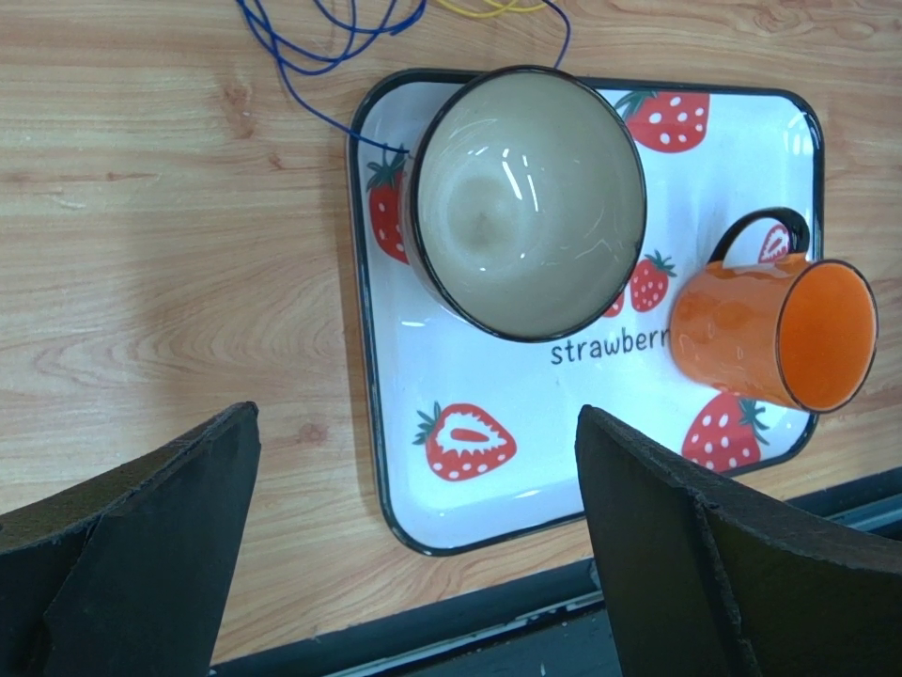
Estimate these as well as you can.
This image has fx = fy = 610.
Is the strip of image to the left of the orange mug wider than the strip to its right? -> yes
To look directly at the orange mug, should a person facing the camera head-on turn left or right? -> left
